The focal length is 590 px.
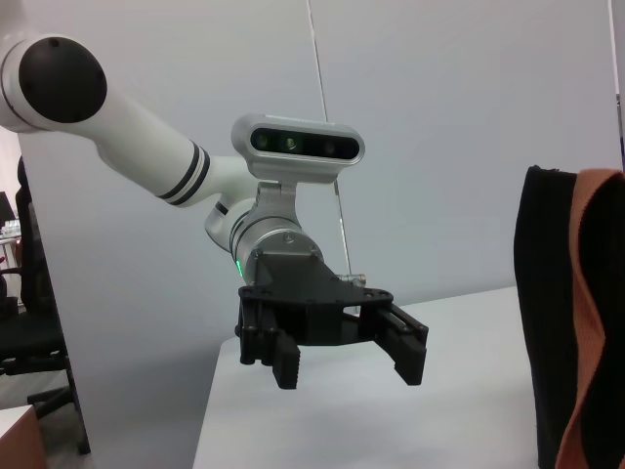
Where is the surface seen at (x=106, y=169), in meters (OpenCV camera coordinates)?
(-0.276, -0.086, 0.774)

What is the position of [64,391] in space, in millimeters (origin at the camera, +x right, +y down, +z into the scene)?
(-710, 434, 1667)

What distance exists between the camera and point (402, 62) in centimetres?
78.8

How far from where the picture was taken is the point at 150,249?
0.794 metres

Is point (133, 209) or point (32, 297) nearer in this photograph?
point (133, 209)

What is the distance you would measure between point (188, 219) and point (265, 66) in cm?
22.5

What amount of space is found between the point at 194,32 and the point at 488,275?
515mm

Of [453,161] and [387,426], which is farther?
[453,161]

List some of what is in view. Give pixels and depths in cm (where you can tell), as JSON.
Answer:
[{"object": "office chair", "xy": [29, 342], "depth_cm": 134.8}, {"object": "bag", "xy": [552, 323]}]

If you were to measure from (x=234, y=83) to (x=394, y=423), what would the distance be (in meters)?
0.477

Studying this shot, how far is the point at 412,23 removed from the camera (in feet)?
2.567

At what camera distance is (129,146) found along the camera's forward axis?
1.523 ft

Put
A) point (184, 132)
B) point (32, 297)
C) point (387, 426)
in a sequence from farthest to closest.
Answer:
point (32, 297) > point (184, 132) > point (387, 426)

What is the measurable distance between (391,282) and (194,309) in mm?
275

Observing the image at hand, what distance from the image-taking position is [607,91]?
0.819m

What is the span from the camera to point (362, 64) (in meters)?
0.784

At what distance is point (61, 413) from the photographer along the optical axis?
5.648ft

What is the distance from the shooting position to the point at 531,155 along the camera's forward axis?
2.702 ft
